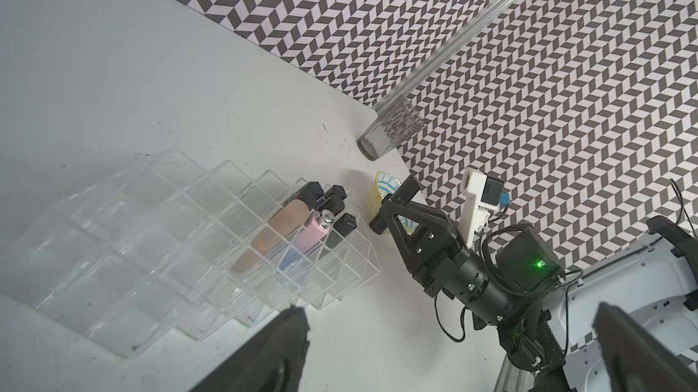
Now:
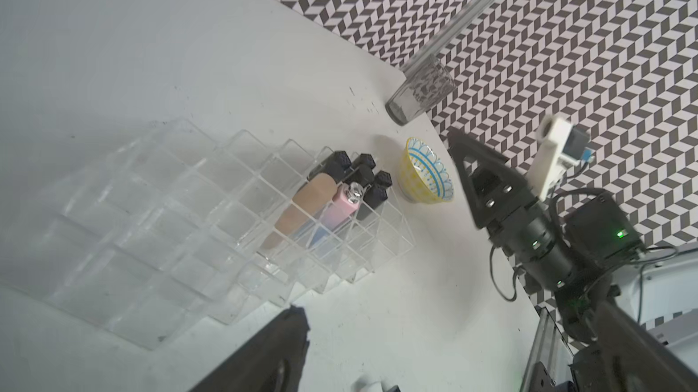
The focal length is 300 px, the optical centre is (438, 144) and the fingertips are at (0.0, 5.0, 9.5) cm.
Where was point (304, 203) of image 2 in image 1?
[279, 226]
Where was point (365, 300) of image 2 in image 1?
[331, 324]
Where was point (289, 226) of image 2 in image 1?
[262, 247]
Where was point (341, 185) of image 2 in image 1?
[314, 212]
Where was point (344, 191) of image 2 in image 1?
[316, 217]
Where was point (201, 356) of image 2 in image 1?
[171, 368]
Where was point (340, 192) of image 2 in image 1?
[311, 218]
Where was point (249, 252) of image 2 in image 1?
[222, 273]
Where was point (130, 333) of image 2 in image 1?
[106, 341]
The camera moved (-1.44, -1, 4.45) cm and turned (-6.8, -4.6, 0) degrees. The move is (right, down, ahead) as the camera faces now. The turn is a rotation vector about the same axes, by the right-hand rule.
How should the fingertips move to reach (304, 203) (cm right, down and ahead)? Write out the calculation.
Same point in image 1: (279, 226)
Lens distortion: small, but non-square pixels can throw off triangulation
Depth by eye ≈ 24.7 cm
Right of the camera ≈ -11.1 cm
Down from the camera ≈ 4.6 cm
Offset = (right, down, depth) − fingertips = (-11.1, 4.6, 24.7) − (0.0, 5.0, 9.5) = (-11.1, -0.4, 15.2) cm
Is that point where the fingertips would close? no
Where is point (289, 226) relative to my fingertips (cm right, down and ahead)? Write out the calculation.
Same point in image 1: (262, 247)
Lens distortion: small, but non-square pixels can throw off triangulation
Depth by eye ≈ 25.1 cm
Right of the camera ≈ -12.6 cm
Down from the camera ≈ 6.4 cm
Offset = (right, down, depth) − fingertips = (-12.6, 6.4, 25.1) − (0.0, 5.0, 9.5) = (-12.6, 1.4, 15.6) cm
Is that point where the fingertips would close? no
